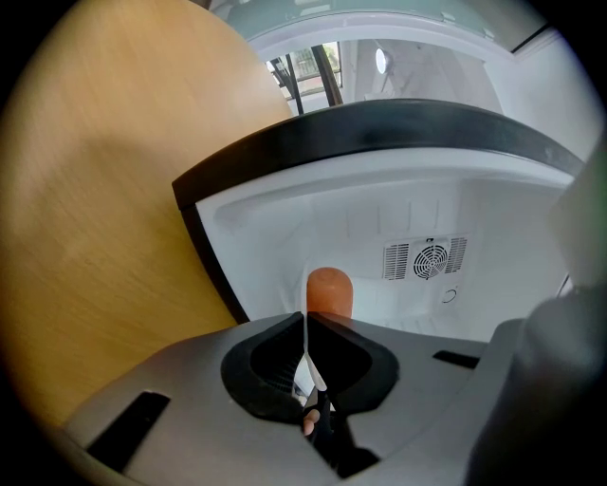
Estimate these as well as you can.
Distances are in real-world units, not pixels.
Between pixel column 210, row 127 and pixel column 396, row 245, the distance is 362 millimeters.
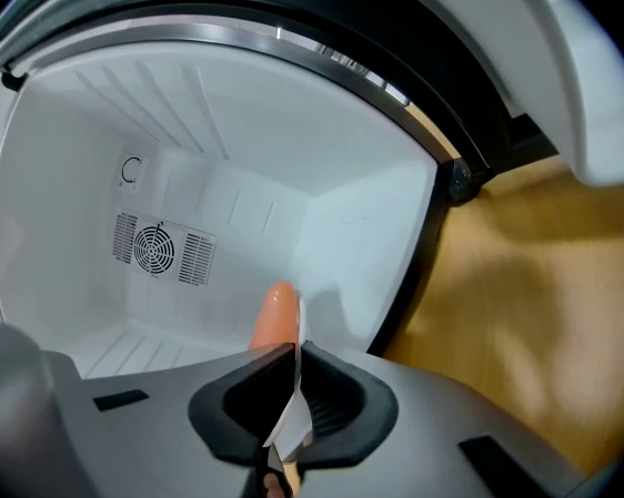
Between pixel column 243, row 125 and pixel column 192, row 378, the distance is 185 millimeters.
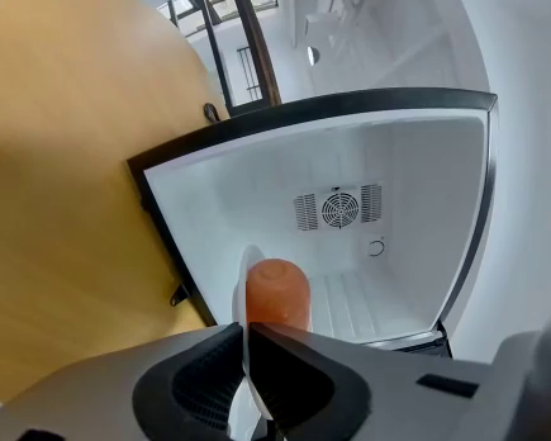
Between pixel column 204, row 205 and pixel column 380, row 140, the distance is 372 millimeters.
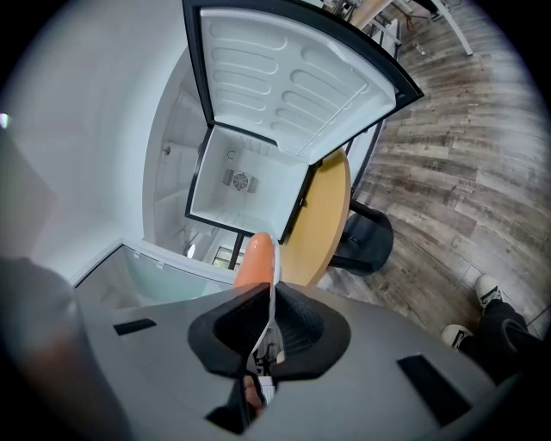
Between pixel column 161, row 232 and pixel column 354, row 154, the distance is 4160 millimeters.
